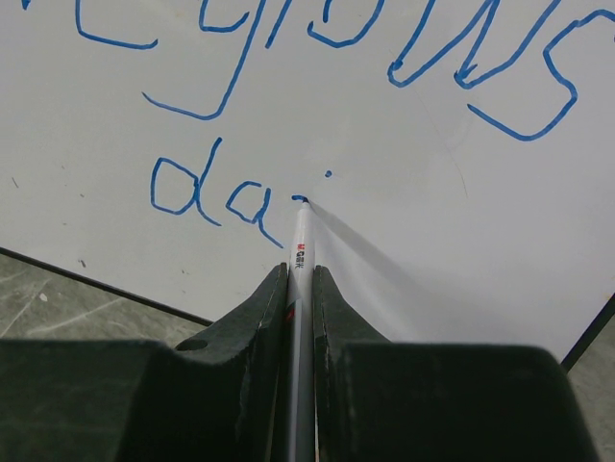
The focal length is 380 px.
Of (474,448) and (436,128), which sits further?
(436,128)

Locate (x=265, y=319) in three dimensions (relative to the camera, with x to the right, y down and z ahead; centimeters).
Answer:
(-1.2, 2.3, 9.5)

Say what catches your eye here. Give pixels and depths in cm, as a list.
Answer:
- whiteboard (452,221): 17.7 cm
- white marker (301,236): 16.1 cm

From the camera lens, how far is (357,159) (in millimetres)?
175

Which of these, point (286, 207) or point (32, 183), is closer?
point (286, 207)

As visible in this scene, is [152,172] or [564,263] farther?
[152,172]

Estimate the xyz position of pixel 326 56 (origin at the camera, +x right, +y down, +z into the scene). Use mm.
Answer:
(5, -73, 160)

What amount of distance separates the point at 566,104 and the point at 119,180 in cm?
22.0

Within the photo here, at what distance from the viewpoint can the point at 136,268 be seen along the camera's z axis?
23.7cm

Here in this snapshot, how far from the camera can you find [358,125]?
169mm

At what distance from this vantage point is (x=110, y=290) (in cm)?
25.1

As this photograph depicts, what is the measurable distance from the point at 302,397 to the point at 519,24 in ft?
0.492

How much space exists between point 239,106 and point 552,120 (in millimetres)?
134

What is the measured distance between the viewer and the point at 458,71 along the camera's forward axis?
0.497 feet

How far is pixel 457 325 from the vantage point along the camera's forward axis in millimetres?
201

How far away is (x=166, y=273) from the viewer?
23.3 cm

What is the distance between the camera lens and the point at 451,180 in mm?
170
